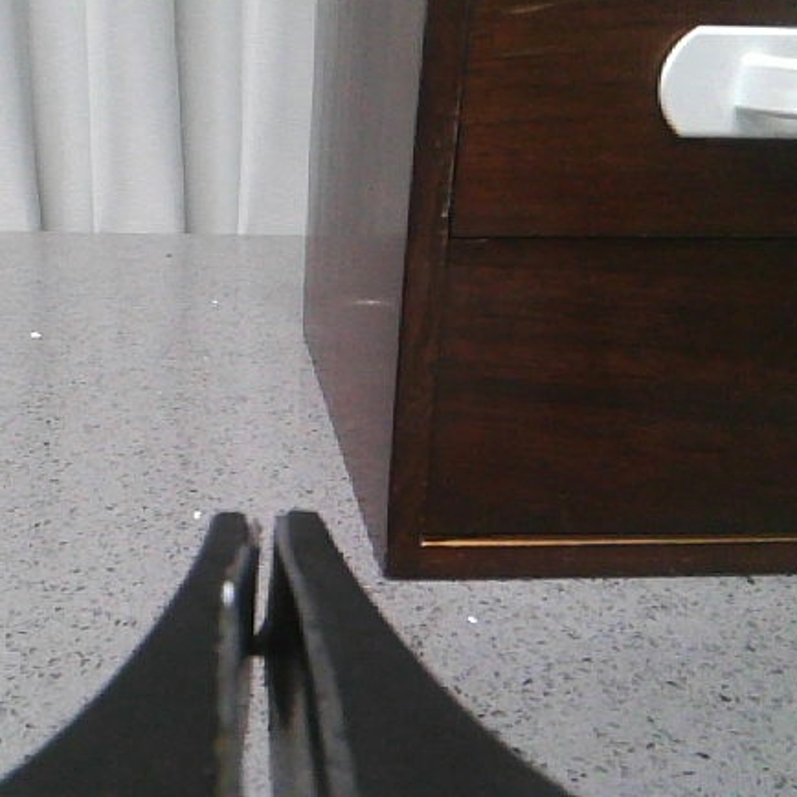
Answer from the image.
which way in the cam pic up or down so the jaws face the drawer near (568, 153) up
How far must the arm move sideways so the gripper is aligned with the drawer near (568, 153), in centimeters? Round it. right by 9
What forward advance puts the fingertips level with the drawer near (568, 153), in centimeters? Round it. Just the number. 16
